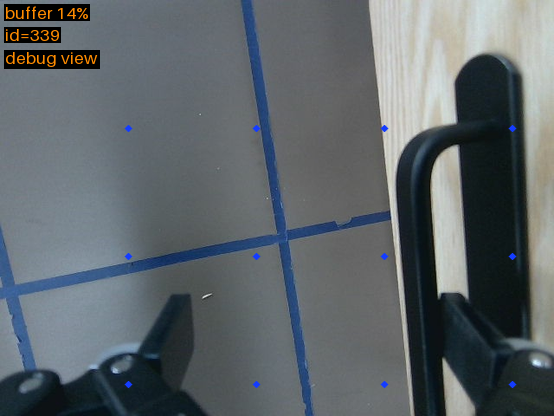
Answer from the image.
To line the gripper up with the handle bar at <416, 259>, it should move 33mm right and 25mm up.
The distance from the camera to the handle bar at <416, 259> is 136mm.
